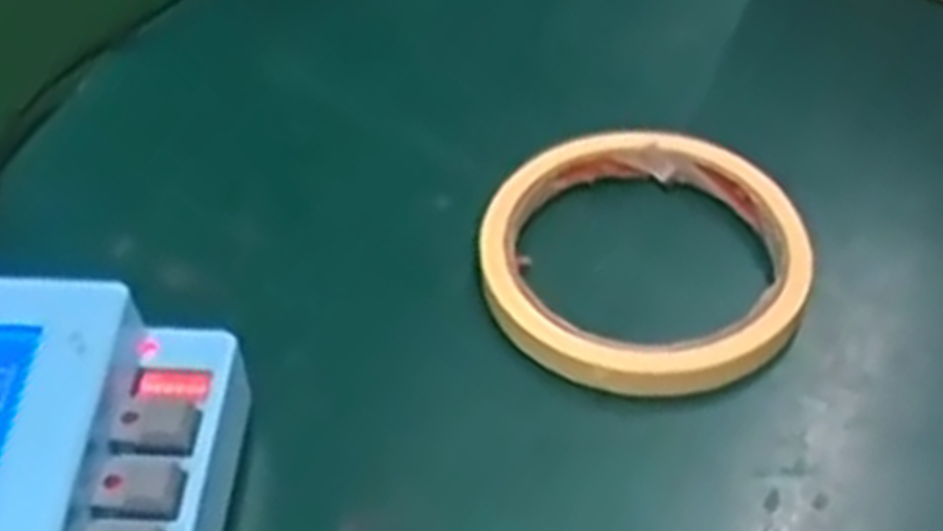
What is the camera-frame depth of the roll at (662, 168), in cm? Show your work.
Opposite edges: (477, 262), (814, 262)
Physical size across the line of sight ≈ 9.6 cm
Apparent size = 814 - 477 = 337 px
Focal length ≈ 1430 px
Depth = focal length × physical size / apparent size = 1430 × 9.6 / 337 = 40.7 cm
